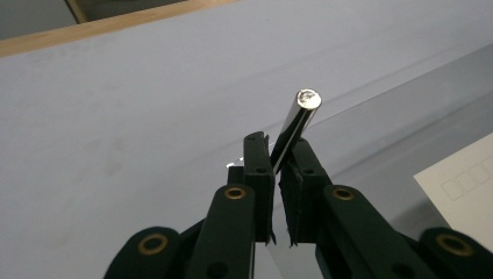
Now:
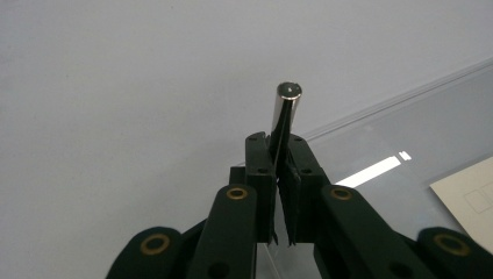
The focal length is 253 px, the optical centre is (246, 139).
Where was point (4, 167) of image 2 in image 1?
[156, 147]
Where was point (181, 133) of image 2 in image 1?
[261, 125]
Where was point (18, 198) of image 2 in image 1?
[172, 163]
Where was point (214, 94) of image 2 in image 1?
[275, 103]
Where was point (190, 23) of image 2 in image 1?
[248, 59]
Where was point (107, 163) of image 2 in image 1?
[220, 143]
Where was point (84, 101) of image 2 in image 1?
[193, 108]
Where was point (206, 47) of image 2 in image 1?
[262, 74]
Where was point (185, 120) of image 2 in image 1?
[261, 118]
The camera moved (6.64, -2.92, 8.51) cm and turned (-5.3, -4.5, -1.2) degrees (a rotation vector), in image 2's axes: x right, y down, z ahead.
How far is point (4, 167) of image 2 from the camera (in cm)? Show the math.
Match in image 1: (156, 147)
Lens distortion: small
Without the rotation = (156, 147) rotated by (5.3, 4.5, 1.2) degrees = (178, 122)
Shift in x = 178 - 4 = 174 px
Pixels from centre = 178 - 246 = -68 px
Depth = (focal length * move right - pixels from centre * move ahead) / shift = (253 * 6.64 - (-68) * 8.51) / 174 = (1679.92 - (-578.68)) / 174 = 2258.6 / 174 = 13.0 cm
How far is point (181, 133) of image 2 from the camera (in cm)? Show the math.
Match in image 1: (261, 125)
Lens distortion: small
Without the rotation = (261, 125) rotated by (5.3, 4.5, 1.2) degrees = (282, 102)
Shift in x = 282 - 181 = 101 px
Pixels from centre = 282 - 246 = 36 px
Depth = (focal length * move right - pixels from centre * move ahead) / shift = (253 * 6.64 - 36 * 8.51) / 101 = (1679.92 - 306.36) / 101 = 1373.56 / 101 = 13.6 cm
